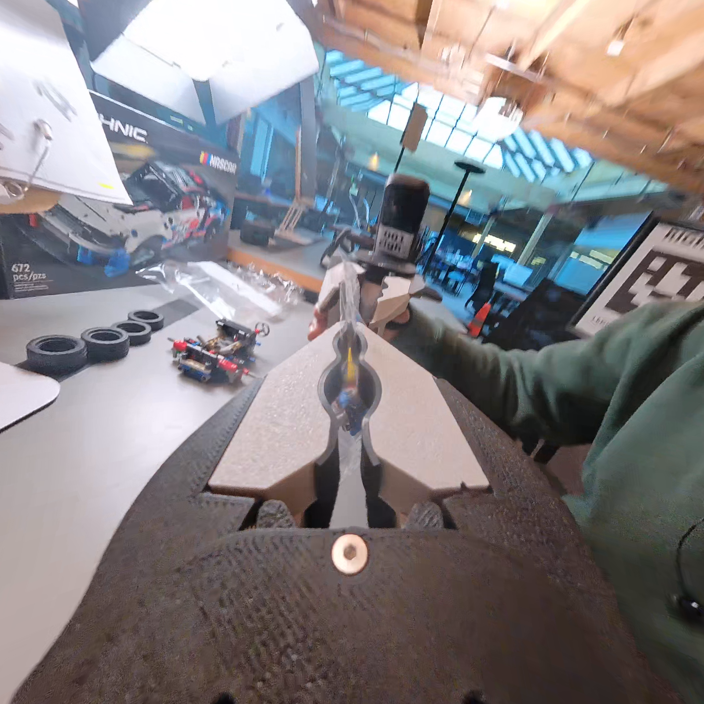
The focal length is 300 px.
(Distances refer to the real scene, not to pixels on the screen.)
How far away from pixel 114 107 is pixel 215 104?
0.707 ft

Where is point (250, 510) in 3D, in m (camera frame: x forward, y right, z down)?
(0.060, -0.021, 0.032)

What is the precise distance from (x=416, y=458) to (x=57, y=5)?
665 mm

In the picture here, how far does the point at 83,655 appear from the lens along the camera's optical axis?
0.042 meters

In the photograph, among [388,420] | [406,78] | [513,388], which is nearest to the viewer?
[388,420]

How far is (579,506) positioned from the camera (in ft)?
1.127

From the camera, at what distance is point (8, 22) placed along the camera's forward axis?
0.257 m

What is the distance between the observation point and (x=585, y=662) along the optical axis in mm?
40

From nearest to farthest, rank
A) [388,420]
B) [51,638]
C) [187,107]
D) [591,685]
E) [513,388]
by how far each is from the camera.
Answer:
1. [591,685]
2. [388,420]
3. [51,638]
4. [513,388]
5. [187,107]

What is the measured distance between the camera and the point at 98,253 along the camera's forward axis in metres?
0.446

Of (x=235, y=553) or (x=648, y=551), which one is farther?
(x=648, y=551)

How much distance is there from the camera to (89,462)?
0.764ft

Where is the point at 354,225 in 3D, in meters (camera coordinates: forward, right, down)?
(4.694, 0.032, -2.007)

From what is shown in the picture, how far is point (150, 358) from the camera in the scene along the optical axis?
14.41 inches

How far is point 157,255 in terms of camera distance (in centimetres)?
53.5

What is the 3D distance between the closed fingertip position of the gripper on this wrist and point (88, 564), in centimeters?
21.7

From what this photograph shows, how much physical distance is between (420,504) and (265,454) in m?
0.038

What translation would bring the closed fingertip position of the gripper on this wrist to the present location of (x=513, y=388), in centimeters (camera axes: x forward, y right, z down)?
(26.2, 22.7, 6.6)

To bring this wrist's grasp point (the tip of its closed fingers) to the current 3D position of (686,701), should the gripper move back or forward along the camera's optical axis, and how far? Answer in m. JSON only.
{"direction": "forward", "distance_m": 0.049}

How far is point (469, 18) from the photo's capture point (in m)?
3.628

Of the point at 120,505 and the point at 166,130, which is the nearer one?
the point at 120,505

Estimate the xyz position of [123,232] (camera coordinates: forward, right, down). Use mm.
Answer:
(463, -359, -188)

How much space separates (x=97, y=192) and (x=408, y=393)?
438mm

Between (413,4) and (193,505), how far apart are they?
5.827 meters

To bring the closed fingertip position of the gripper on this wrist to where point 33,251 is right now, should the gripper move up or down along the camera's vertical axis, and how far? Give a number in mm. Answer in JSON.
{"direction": "up", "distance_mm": 114}

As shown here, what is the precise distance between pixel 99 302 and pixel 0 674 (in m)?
0.435

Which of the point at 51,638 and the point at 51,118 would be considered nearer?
the point at 51,638
